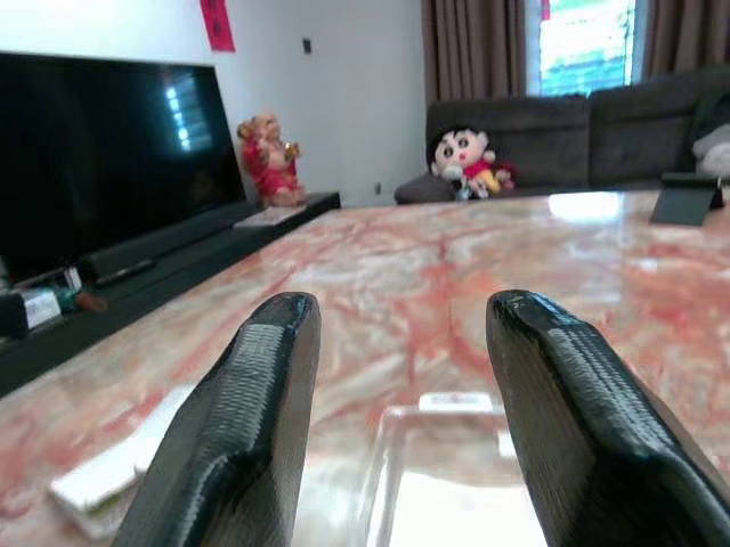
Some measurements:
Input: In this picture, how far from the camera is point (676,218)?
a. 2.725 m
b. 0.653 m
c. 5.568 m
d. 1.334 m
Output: b.
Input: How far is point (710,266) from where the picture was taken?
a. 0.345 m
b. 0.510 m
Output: b.
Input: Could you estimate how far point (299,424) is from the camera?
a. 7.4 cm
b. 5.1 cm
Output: a.
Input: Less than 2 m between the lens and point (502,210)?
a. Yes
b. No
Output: a.
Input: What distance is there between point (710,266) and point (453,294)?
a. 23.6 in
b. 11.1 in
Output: b.
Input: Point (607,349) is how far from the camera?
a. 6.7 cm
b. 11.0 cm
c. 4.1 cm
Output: a.
